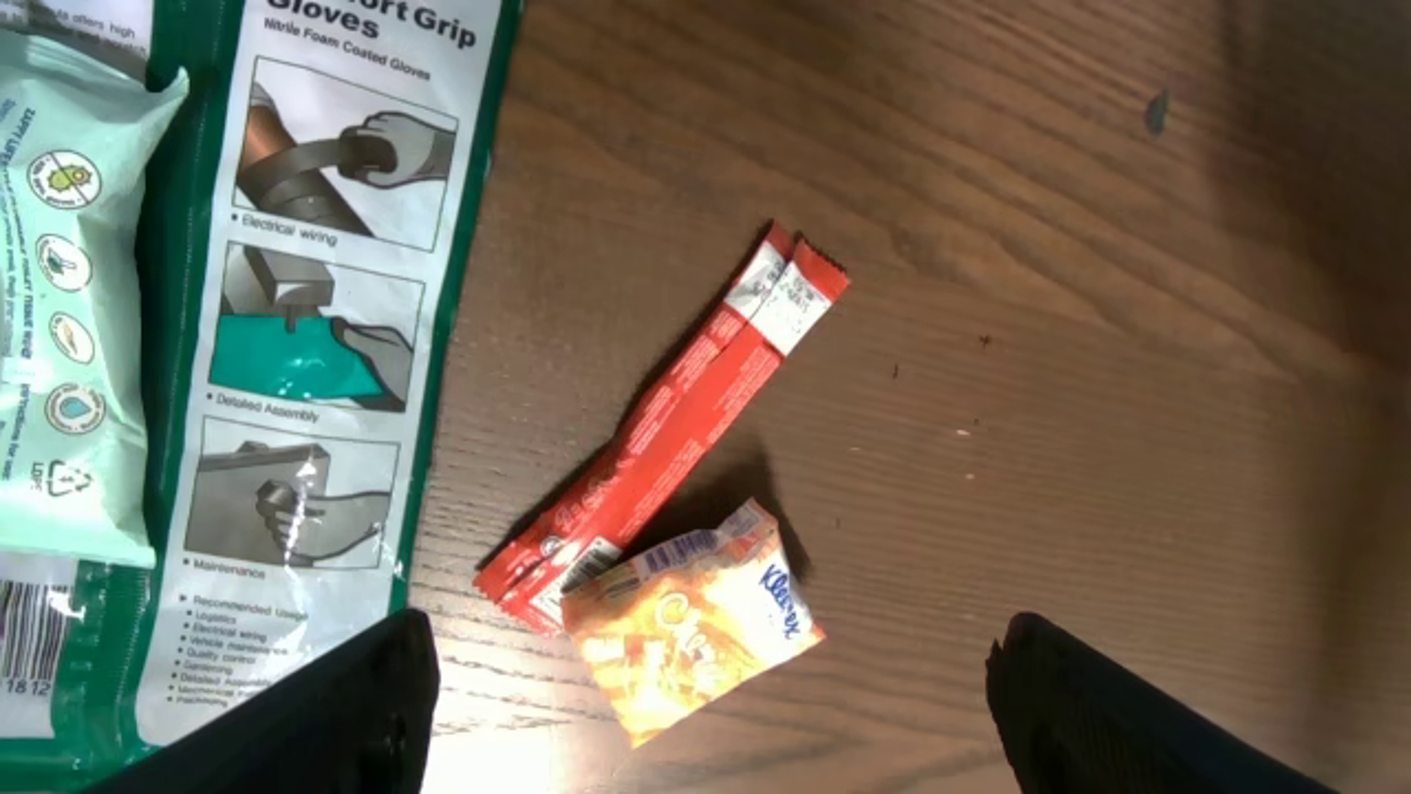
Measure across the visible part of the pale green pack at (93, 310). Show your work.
True span ~ 12.2 cm
Endpoints: (93, 60), (93, 559)
Span in the image = 559 - 60 = 499 px
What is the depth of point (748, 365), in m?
0.23
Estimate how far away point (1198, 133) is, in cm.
27.6
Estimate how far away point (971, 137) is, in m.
0.25
